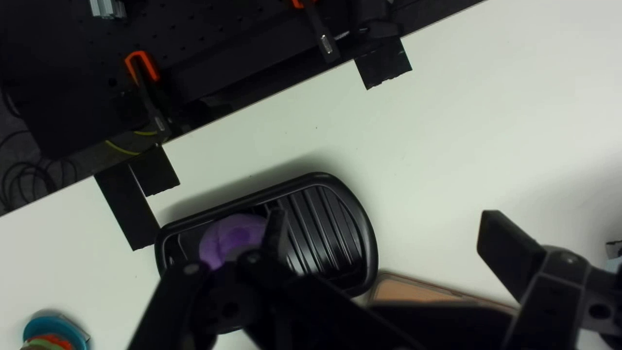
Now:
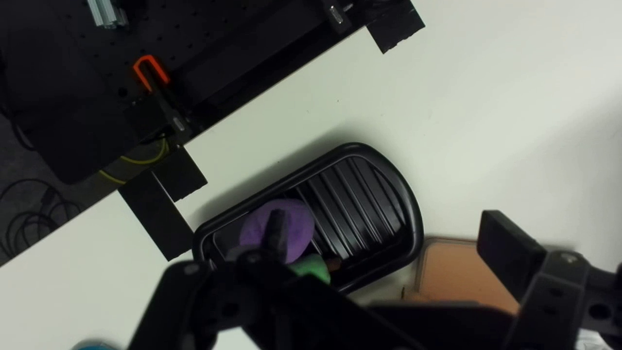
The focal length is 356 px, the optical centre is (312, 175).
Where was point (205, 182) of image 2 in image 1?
[177, 183]
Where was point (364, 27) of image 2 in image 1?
[352, 60]
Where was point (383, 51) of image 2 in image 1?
[367, 87]
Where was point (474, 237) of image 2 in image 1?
[427, 279]
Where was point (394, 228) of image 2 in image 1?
[352, 258]
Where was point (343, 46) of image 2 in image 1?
[329, 76]
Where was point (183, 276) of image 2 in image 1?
on the gripper
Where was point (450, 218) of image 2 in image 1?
[408, 257]
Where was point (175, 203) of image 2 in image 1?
[146, 198]
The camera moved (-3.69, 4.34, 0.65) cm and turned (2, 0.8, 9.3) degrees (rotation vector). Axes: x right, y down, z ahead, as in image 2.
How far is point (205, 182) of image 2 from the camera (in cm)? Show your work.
Same point in image 1: (177, 183)
Lens distortion: small
Without the rotation = (177, 183) rotated by (-2, -0.8, -9.3) degrees = (175, 218)
Parallax in y = 218 - 182 = 36 px
Pixels from centre = 218 - 175 = 43 px
Depth = (focal length · move down - pixels from centre · move ahead) / parallax = (356 · 4.34 - 43 · 0.65) / 36 = (1545.04 - 27.95) / 36 = 1517.09 / 36 = 42.1 cm
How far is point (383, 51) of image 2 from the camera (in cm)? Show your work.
Same point in image 1: (367, 87)
Lens distortion: small
Without the rotation = (367, 87) rotated by (-2, -0.8, -9.3) degrees = (348, 93)
Parallax in y = 93 - 51 = 42 px
Pixels from centre = 93 - 175 = -82 px
Depth = (focal length · move down - pixels from centre · move ahead) / parallax = (356 · 4.34 - (-82) · 0.65) / 42 = (1545.04 - (-53.3)) / 42 = 1598.34 / 42 = 38.1 cm
